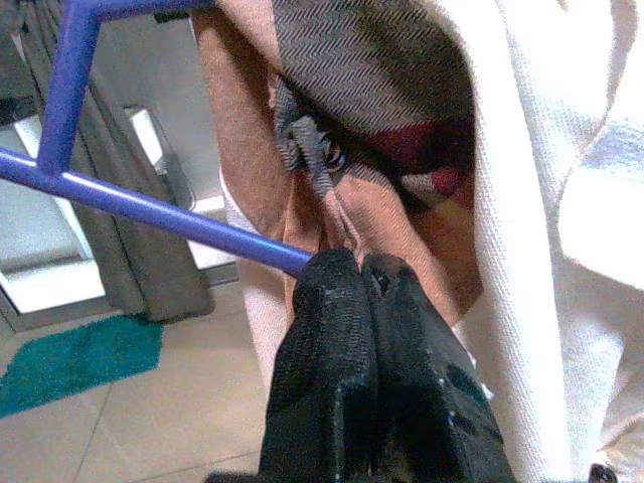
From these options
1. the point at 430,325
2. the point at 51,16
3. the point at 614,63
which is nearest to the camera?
the point at 430,325

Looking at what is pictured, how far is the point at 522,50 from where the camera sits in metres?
0.084

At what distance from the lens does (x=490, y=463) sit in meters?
0.056

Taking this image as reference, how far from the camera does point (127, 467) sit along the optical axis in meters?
0.911

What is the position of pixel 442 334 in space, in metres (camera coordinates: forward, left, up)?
(0.069, -0.020, -0.016)

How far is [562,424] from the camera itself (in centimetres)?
9.6

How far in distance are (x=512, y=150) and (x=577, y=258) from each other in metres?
0.038

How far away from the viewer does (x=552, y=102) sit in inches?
3.41

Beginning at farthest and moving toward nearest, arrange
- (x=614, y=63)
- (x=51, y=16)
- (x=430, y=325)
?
(x=51, y=16), (x=614, y=63), (x=430, y=325)

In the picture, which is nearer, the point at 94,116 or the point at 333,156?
the point at 333,156

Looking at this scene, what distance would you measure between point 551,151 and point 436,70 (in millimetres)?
32

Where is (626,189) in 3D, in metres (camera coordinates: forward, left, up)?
(0.091, -0.069, 0.012)

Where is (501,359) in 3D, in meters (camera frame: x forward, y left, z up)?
(0.092, -0.041, -0.027)

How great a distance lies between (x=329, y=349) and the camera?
6.2 cm

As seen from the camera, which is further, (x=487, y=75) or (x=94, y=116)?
(x=94, y=116)

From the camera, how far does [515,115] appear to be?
0.255 ft

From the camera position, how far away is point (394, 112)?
0.093 meters

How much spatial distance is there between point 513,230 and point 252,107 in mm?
69

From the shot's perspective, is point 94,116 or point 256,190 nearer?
point 256,190

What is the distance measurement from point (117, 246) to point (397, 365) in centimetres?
119.0

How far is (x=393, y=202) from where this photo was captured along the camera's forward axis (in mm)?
104

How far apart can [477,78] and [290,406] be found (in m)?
0.066

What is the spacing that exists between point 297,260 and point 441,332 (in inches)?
1.93
